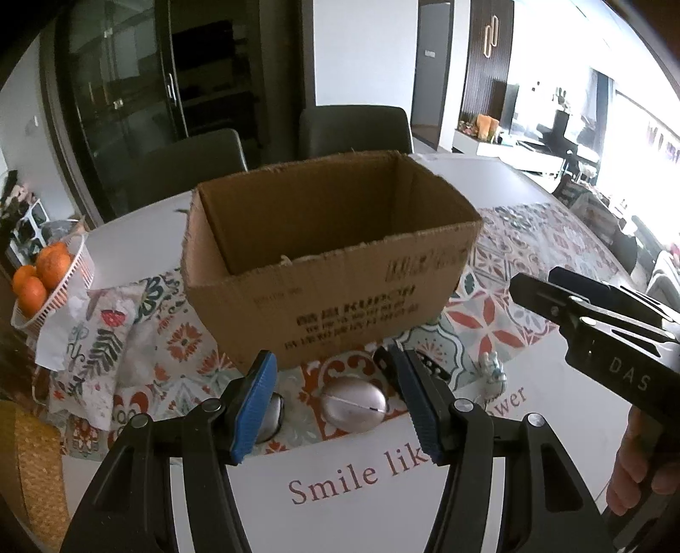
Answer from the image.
I want to know how far the open cardboard box at (331, 272) is from the camera. Report lengths in m. Roughly is fine.
0.16
Tell me the distance from the viewpoint to the smooth silver egg-shaped case at (353, 402). Report lengths in m. Roughly is fine.
0.21
Work out how far the patterned tablecloth at (505, 314) is from the camera's viewpoint. Report lengths in m. Roughly is fine.
0.30
Estimate depth: pixel (419, 212). Report lengths in m. Roughly is fine.
0.28
how far is pixel (314, 72) from the patterned tablecloth at (505, 314) in real life
Report lengths in m. Roughly is fine.
1.36
Compare pixel (314, 72) with pixel (429, 304): which one is closer to the camera?
pixel (429, 304)
Compare pixel (305, 275) with pixel (293, 395): which one is closer to the camera?
pixel (305, 275)
the depth at pixel (557, 355)? Report lengths in m. Roughly is fine.
0.25
